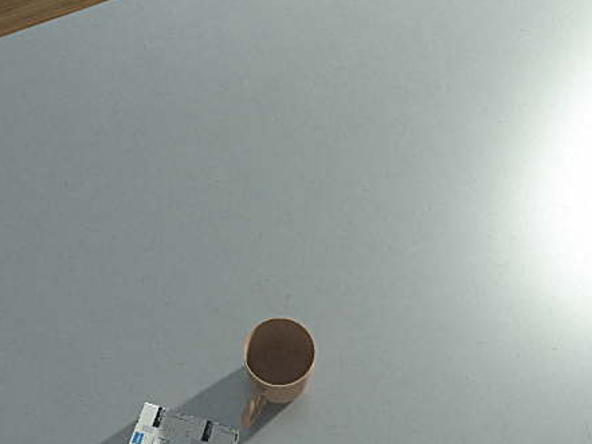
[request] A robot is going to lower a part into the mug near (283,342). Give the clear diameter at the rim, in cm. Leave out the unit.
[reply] 7.3
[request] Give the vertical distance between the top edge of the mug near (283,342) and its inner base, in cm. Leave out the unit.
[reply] 7.6
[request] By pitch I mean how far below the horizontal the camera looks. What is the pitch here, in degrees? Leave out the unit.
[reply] 58
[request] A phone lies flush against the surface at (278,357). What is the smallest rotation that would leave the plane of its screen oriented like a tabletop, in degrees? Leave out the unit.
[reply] 0
